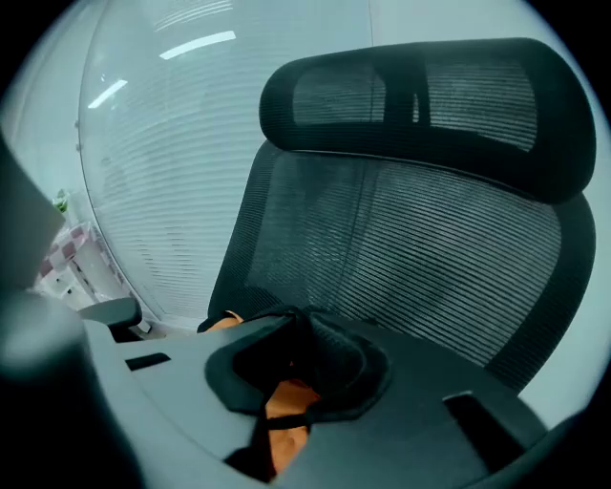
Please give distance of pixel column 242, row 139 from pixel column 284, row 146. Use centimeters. 16.1 centimeters
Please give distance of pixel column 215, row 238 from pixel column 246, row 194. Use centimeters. 21.7 centimeters
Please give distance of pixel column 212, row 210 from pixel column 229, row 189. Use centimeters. 8.1 centimeters
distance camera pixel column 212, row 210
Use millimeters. 353 millimeters
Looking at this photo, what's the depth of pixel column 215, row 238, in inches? 15.5 inches
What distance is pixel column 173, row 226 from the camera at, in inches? 14.2 inches
